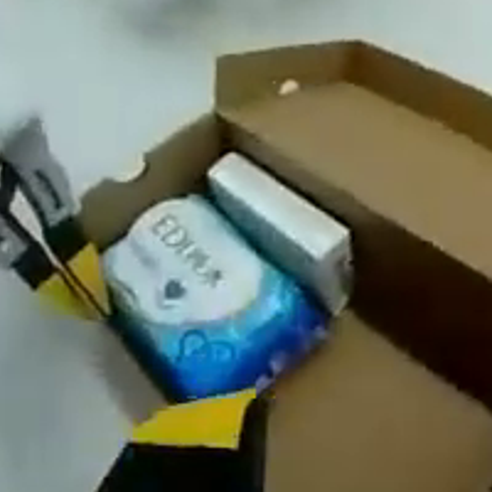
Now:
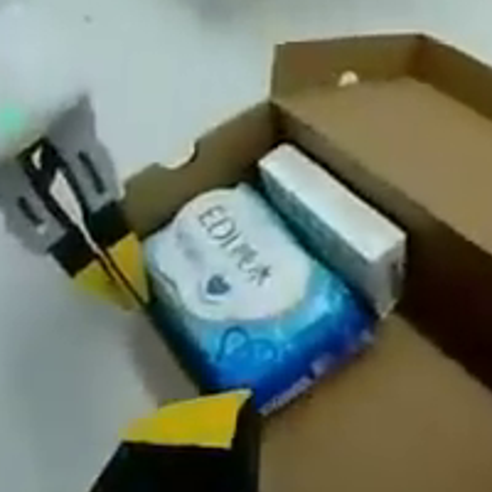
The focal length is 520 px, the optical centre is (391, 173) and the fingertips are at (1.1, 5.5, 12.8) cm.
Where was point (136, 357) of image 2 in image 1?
[100, 365]
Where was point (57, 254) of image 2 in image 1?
[20, 269]
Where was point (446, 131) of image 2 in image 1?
[386, 132]
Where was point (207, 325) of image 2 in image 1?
[166, 329]
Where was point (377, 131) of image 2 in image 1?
[319, 136]
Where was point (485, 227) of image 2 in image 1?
[427, 220]
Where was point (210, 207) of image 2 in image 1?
[163, 217]
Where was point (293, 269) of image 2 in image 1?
[246, 271]
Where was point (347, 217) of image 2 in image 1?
[293, 218]
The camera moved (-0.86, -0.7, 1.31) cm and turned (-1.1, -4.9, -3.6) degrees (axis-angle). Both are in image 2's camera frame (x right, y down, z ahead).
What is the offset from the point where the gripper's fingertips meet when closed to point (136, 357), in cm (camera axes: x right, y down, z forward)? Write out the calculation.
In image 1: (100, 365)
Lens distortion: too large to triangulate
Depth by eye ≈ 29.9 cm
Right of the camera ≈ -16.9 cm
Down from the camera ≈ 12.3 cm
Offset = (right, down, depth) - fingertips = (-16.9, 12.3, 29.9) - (1.1, 5.5, 12.8) = (-18.0, 6.8, 17.1) cm
Between the fingers? no
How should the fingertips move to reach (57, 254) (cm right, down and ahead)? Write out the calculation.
In image 1: (20, 269)
Lens distortion: too large to triangulate
Depth by eye ≈ 24.6 cm
Right of the camera ≈ -18.8 cm
Down from the camera ≈ 4.6 cm
Offset = (right, down, depth) - fingertips = (-18.8, 4.6, 24.6) - (1.1, 5.5, 12.8) = (-19.9, -0.9, 11.8) cm
Between the fingers? no
